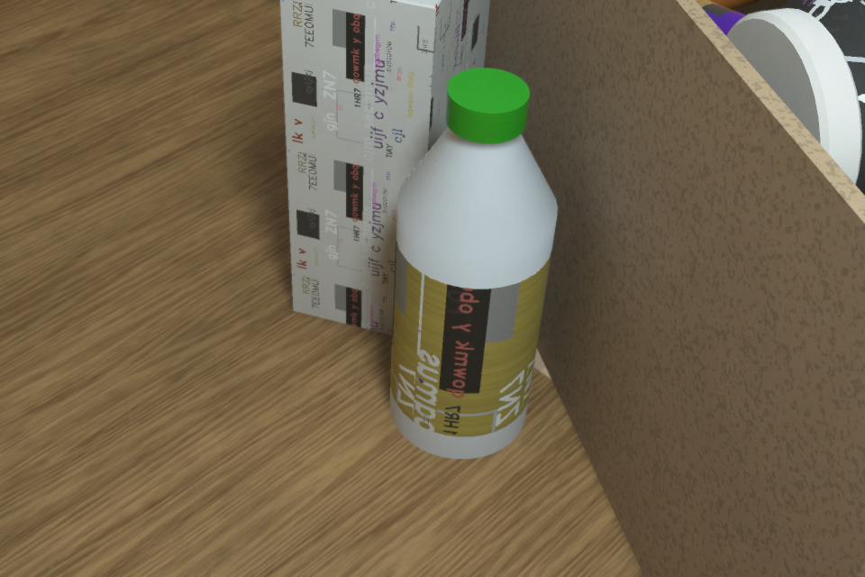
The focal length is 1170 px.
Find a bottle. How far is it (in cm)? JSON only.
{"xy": [470, 274], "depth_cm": 44.2}
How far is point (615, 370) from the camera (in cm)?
47.1
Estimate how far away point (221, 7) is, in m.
0.794
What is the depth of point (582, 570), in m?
0.475
